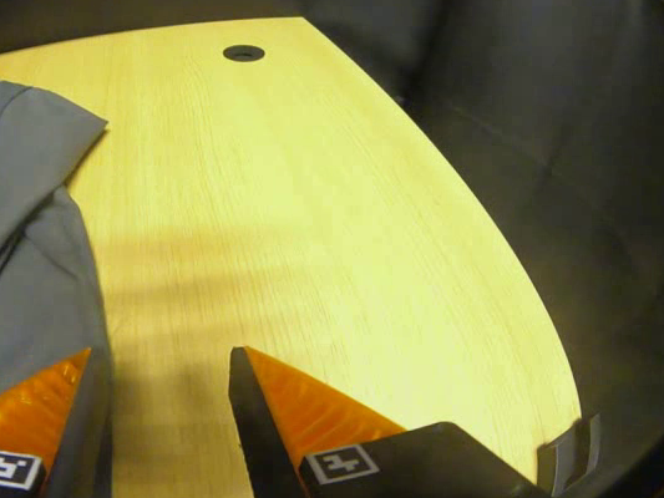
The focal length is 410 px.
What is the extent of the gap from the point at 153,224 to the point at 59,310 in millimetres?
95

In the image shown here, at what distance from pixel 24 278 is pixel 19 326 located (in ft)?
0.13

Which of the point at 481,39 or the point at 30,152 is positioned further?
the point at 481,39

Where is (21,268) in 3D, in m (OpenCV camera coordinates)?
(-0.198, 0.022, 0.206)

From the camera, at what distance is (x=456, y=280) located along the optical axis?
27.4cm

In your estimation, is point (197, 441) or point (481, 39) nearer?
point (197, 441)

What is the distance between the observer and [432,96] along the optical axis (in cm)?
62.7

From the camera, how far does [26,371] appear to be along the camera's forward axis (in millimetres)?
170

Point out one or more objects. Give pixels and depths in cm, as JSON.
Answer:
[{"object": "wooden table", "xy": [303, 225], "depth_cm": 27.9}]

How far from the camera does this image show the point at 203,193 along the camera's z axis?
0.924 ft

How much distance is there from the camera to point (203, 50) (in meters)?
0.43

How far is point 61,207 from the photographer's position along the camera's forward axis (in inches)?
8.87

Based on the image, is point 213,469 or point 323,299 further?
point 323,299

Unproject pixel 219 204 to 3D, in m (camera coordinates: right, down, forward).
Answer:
(-0.080, -0.036, 0.277)

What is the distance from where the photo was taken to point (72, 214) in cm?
22.3

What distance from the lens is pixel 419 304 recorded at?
0.26 m

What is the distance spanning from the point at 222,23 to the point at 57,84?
0.27 metres

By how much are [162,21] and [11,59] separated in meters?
0.24
